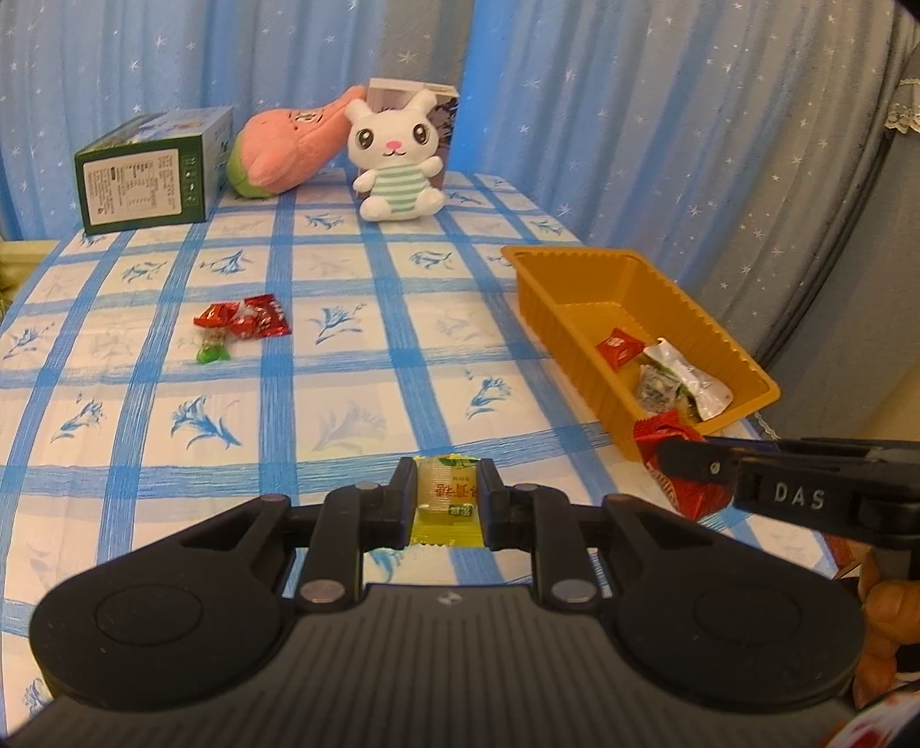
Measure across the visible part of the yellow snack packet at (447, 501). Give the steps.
Physical size ≈ 3.1 cm
Endpoints: (447, 454), (447, 546)
Size in pixels = 546 - 454 = 92 px
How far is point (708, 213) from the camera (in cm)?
93.3
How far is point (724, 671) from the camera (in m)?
0.04
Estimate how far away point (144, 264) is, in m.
0.42
